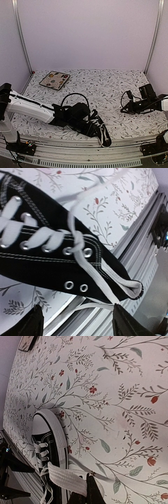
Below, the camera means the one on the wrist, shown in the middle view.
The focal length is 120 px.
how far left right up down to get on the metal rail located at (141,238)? right 14.5 cm and up 0.7 cm
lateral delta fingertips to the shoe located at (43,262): left 2.7 cm
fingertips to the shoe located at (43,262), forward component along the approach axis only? around 1.5 cm
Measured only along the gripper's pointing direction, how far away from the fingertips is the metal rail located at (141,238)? around 16.8 cm
